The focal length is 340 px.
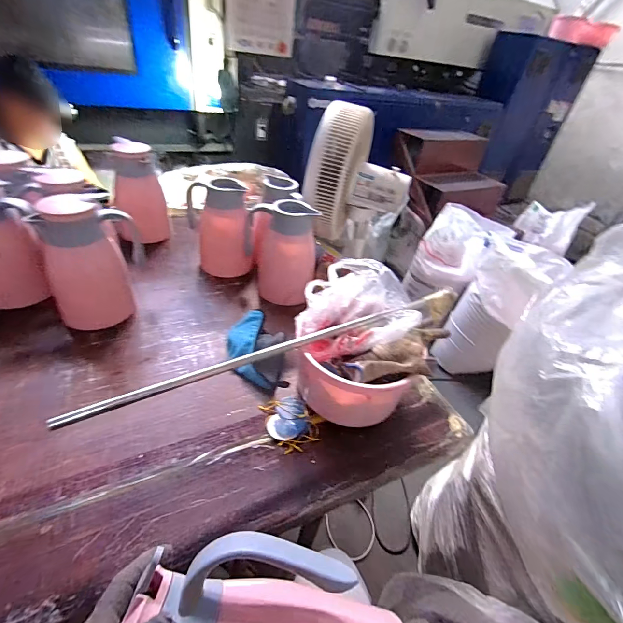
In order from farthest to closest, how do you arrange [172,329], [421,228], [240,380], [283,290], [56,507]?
[421,228]
[283,290]
[172,329]
[240,380]
[56,507]

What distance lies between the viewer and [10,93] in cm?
120.0

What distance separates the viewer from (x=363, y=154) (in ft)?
3.112

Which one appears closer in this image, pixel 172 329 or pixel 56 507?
pixel 56 507

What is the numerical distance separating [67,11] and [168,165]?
781mm

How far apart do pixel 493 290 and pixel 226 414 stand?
140.0cm

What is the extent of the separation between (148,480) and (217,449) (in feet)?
0.335

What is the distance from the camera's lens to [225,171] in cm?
214.3

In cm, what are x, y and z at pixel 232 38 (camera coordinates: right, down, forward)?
(-38.9, -134.6, 168.4)

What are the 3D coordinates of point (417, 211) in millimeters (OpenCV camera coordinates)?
(695, -651, 2232)

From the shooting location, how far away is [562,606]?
0.485 metres

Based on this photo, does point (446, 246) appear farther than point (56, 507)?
Yes

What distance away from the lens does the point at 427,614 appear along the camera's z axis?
1.949ft

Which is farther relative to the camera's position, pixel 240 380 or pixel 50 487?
pixel 240 380

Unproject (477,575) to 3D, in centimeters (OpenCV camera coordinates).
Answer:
(31.7, 50.5, 65.4)

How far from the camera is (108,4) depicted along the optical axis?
4.856ft

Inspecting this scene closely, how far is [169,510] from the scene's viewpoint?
0.471 m

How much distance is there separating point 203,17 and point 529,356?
1959 mm

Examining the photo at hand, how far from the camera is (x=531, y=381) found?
0.529 metres

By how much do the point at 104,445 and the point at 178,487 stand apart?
0.137 meters

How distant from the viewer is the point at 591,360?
0.457 meters

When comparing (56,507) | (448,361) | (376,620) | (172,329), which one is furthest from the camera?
(448,361)

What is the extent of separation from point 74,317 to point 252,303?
38.4 centimetres
